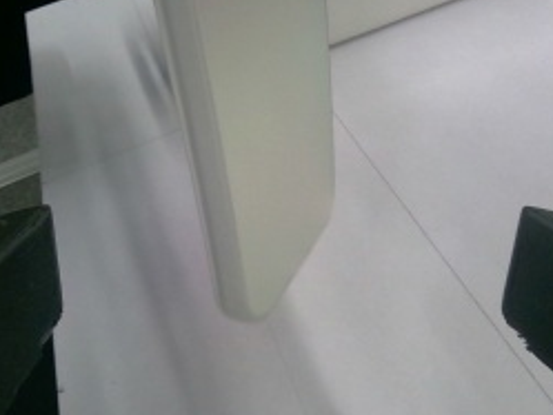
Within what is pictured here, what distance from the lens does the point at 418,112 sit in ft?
1.013

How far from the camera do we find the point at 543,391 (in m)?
0.203

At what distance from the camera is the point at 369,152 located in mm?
295

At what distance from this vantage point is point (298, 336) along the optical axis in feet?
0.761

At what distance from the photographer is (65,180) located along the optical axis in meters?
0.322

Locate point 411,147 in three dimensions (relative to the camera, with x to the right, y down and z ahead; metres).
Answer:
(0.079, -0.036, 0.292)

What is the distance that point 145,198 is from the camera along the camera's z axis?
30.0 cm

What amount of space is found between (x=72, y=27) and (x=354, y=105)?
297 millimetres

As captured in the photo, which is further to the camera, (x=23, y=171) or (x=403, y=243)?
(x=23, y=171)

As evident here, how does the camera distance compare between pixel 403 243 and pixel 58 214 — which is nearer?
pixel 403 243

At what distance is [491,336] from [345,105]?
0.168 metres

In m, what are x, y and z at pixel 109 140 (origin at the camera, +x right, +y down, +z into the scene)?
(-0.120, -0.048, 0.339)

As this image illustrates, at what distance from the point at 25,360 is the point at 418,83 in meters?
0.302

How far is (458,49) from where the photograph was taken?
13.31 inches

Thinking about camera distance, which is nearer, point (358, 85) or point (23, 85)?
point (358, 85)

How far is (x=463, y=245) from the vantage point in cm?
24.8

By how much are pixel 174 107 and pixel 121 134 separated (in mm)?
43
